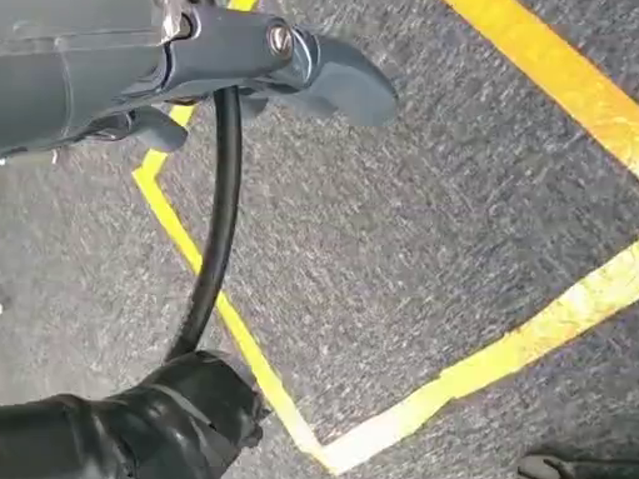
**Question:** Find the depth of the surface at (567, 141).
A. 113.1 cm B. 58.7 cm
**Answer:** B

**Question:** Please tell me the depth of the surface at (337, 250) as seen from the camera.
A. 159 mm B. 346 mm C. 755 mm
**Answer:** C

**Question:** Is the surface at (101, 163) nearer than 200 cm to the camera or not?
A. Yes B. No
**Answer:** A

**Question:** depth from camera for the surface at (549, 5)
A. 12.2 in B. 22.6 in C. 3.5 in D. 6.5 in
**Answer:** B

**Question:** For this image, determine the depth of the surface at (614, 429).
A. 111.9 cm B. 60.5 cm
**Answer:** B

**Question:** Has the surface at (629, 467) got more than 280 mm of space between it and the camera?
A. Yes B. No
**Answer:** A

